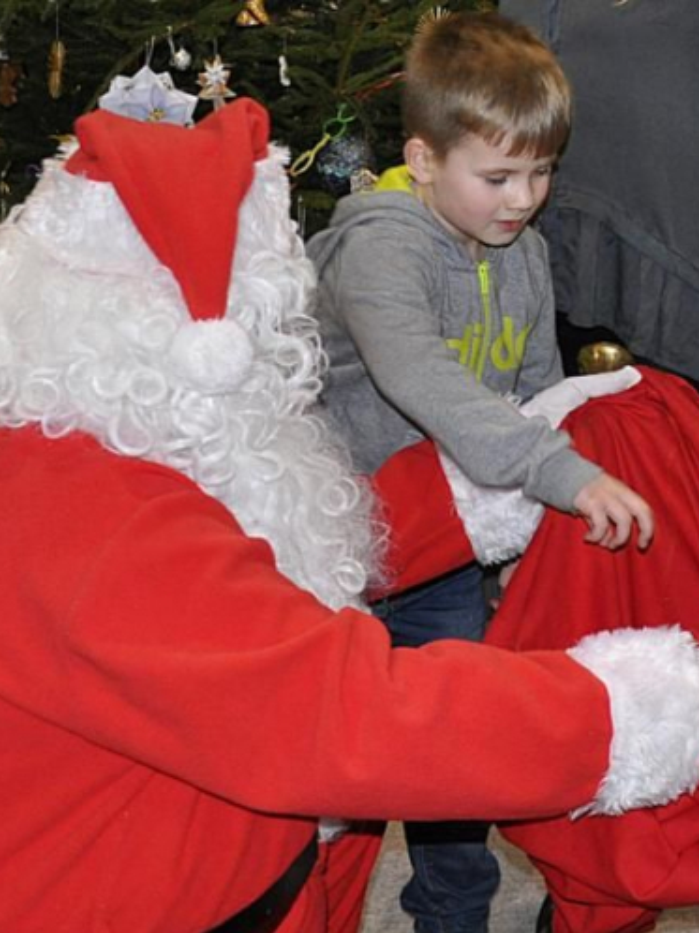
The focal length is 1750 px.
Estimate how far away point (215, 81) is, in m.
3.494
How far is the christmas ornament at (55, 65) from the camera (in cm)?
363.3
